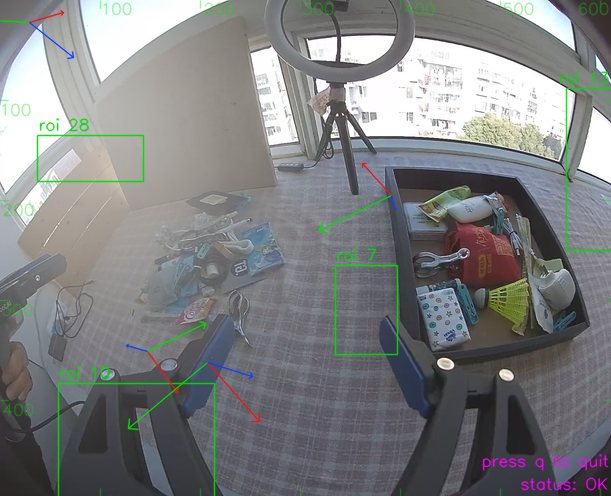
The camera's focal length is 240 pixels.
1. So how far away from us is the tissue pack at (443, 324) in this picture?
about 9.0 inches
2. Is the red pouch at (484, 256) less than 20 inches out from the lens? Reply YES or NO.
YES
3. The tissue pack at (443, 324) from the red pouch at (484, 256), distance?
about 4.7 inches
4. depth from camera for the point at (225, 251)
about 14.8 inches
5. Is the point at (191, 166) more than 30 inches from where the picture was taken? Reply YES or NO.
NO
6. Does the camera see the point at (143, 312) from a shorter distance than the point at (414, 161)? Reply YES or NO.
YES
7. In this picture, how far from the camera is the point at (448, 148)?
about 19.2 inches
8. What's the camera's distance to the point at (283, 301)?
about 12.8 inches
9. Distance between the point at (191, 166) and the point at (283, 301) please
about 16.6 inches
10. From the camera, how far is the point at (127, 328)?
about 13.3 inches
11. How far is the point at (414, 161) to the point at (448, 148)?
about 4.9 inches
